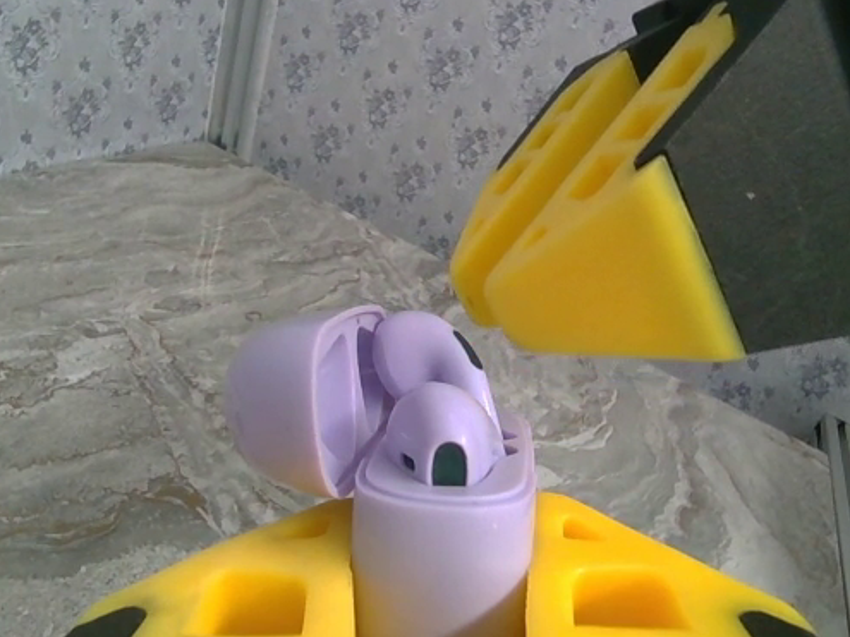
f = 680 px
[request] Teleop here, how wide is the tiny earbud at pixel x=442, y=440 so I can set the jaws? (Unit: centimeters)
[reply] 1.2 cm
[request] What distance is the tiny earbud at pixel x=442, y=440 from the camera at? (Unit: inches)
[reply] 2.6 in
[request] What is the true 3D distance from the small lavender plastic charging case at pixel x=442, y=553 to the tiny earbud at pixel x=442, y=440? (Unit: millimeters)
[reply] 11 mm
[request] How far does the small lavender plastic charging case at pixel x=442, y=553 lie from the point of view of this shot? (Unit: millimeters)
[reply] 64 mm
